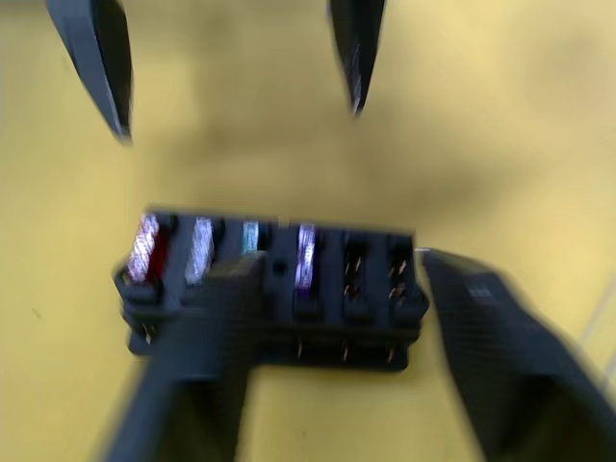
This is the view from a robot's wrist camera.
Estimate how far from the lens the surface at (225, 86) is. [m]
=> Maybe 0.177 meters.
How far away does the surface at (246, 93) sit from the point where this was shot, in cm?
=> I'd say 17.7 centimeters.
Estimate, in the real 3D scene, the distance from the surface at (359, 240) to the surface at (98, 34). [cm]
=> It's about 10.0 centimeters.
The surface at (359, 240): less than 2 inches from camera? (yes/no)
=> No
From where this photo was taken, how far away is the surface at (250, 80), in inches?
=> Looks like 7.1 inches.
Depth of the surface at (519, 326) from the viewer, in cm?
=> Approximately 6.6 centimeters.
